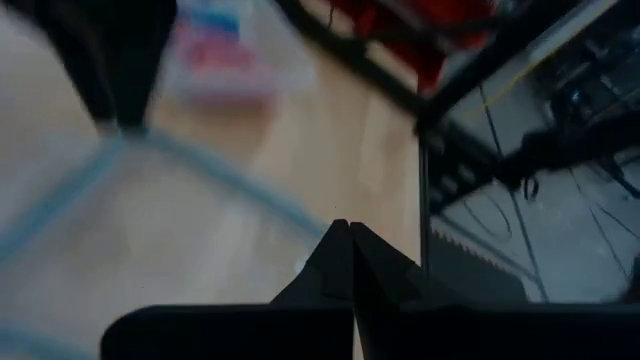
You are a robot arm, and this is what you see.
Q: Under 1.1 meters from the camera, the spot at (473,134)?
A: yes
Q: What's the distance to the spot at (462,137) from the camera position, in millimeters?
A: Its depth is about 667 millimeters.
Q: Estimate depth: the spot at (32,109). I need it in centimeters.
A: Approximately 25.0 centimeters.
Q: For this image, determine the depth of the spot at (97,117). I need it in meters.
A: About 0.211 meters from the camera.
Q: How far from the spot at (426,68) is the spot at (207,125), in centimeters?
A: The distance is about 187.7 centimeters.
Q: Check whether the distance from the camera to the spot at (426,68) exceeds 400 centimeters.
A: no
